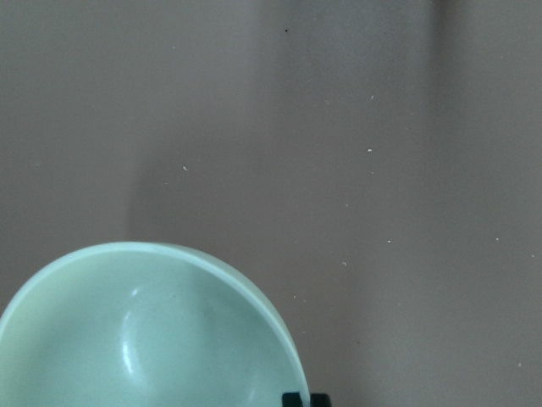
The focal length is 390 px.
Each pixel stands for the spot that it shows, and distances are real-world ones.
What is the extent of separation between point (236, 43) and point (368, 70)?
98 mm

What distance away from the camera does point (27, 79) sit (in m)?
0.314

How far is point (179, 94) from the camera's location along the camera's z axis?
11.58 inches

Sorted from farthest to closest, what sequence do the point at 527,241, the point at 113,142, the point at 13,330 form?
the point at 113,142
the point at 527,241
the point at 13,330

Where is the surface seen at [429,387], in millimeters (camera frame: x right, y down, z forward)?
(107, 126, 266)

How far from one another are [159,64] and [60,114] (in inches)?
3.56

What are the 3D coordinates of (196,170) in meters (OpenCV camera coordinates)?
(-0.057, -0.023, 0.292)

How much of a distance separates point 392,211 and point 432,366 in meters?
0.109

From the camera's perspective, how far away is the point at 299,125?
0.920 ft

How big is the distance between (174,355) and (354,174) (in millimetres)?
163

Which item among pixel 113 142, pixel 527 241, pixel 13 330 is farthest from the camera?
pixel 113 142

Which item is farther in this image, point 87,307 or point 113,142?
point 113,142

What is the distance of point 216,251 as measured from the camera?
290 mm

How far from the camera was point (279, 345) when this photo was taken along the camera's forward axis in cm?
19.2

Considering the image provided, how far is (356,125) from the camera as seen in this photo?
274 millimetres

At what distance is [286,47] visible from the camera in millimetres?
282

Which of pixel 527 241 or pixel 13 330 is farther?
pixel 527 241

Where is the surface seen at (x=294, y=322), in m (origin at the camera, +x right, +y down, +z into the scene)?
(0.016, 0.086, 0.280)

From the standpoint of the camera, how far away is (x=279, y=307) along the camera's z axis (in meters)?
0.282

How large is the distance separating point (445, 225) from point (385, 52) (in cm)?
12.5

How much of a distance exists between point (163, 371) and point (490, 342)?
0.689 feet

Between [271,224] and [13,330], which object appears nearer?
[13,330]

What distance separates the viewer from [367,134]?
0.273 metres
